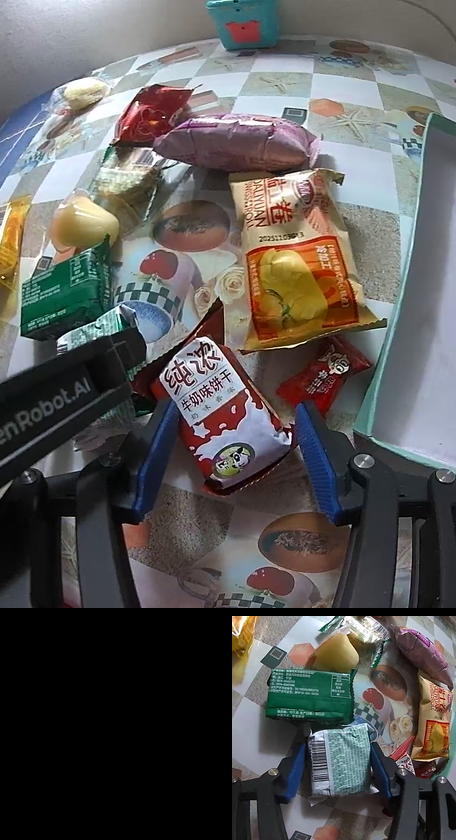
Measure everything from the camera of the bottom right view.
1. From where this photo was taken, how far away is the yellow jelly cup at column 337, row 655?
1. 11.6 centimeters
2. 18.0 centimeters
1
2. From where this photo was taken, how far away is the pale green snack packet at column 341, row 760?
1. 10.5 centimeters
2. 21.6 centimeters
1
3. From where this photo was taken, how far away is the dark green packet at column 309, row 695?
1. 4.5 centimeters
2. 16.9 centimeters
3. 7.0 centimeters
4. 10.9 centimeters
4
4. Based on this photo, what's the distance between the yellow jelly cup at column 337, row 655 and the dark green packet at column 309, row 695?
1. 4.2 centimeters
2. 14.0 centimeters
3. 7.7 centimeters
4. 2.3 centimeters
1
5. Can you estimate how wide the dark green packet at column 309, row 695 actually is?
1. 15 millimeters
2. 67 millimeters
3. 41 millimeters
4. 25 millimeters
3
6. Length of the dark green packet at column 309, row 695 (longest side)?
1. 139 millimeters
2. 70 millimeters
2
